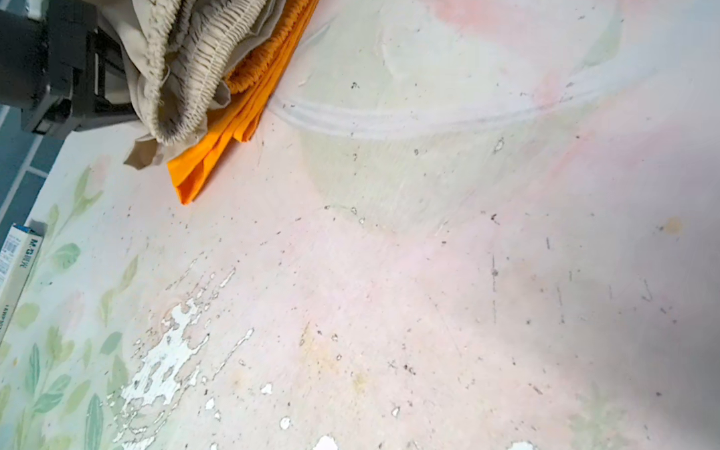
How far does the orange shorts near column 253, row 110 lie from the point of view of this shot?
[1] 34.5 cm [2] 18.3 cm
Answer:
[1] 34.5 cm
what depth is the point at column 578, row 221 at
[1] 101.1 cm [2] 58.9 cm [3] 34.3 cm [4] 20.0 cm
Answer:
[4] 20.0 cm
How far is the orange shorts near column 253, row 110 from the point at column 578, row 221?
[1] 6.1 cm [2] 12.1 cm [3] 3.1 cm [4] 24.1 cm
Answer:
[4] 24.1 cm
Check whether the point at column 644, row 57 lies at a greater depth than the point at column 60, row 162.
[1] Yes [2] No
Answer:
[2] No
